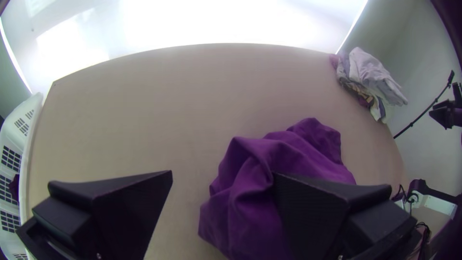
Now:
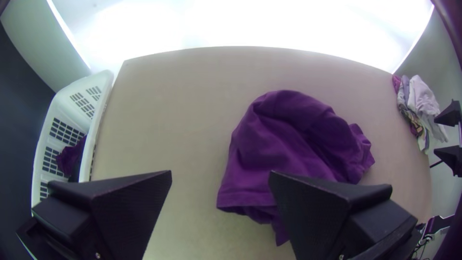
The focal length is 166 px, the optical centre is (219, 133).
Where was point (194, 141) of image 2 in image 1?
[98, 147]
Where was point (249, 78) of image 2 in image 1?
[153, 78]
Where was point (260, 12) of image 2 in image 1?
[178, 16]
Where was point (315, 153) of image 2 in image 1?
moved
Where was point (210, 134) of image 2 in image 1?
[111, 138]
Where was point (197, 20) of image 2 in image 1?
[118, 34]
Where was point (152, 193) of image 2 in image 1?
on the gripper
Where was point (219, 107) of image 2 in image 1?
[120, 110]
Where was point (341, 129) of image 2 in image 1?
moved
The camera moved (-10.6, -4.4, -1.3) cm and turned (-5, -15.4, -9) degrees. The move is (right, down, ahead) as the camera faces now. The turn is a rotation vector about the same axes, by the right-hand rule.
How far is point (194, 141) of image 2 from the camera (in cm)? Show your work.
Same point in image 1: (98, 147)
Lens distortion: too large to triangulate
Estimated depth ~ 31.9 cm
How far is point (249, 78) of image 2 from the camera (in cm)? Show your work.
Same point in image 1: (153, 78)
Lens distortion: too large to triangulate
Estimated depth ~ 37.7 cm
